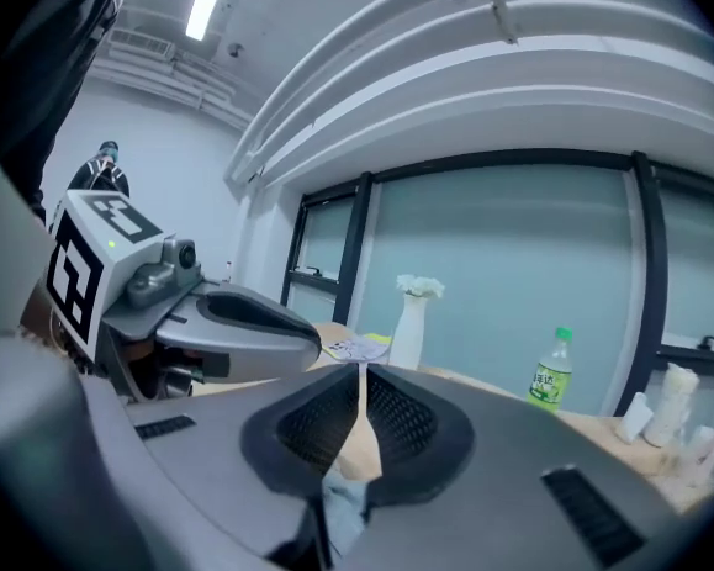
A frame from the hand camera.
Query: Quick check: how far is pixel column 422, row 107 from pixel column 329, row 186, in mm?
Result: I get 1093 mm.
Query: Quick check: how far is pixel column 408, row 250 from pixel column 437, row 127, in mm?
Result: I get 708 mm.
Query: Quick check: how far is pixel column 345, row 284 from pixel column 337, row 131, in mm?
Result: I get 1121 mm.
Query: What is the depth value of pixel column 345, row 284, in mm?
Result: 1331 mm or so.
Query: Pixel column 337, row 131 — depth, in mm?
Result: That's 1092 mm.
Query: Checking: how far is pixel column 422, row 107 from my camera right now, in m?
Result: That's 0.711 m.
